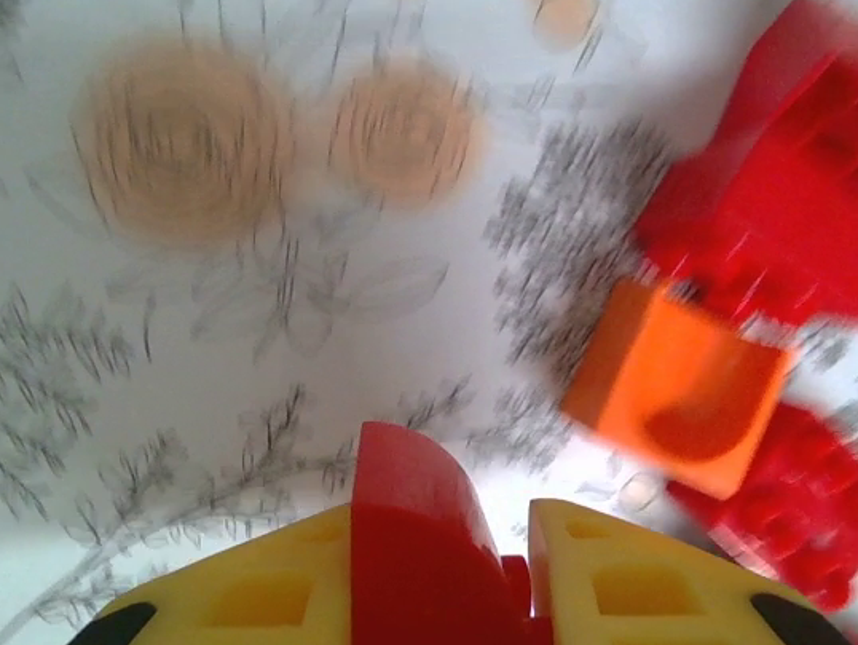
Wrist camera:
Suppose the image is rotated 180 degrees. Which of the red lego @ [807, 213] or the orange lego @ [669, 385] would end up nearer the top edge?
A) the red lego B) the orange lego
B
From the camera's view, does putting your hand on the right side of the orange lego @ [669, 385] and pushing move the orange lego @ [669, 385] toward the red lego @ [807, 213]?
A) no B) yes
A
If this photo were flipped left-to-right, on which side would the red lego @ [807, 213] appear, right or left?
A) left B) right
A
If the robot's leftward approach in the camera view was meant to end in line with the orange lego @ [669, 385], which error did it make, stopped short or overshot?
A) overshot B) stopped short
A
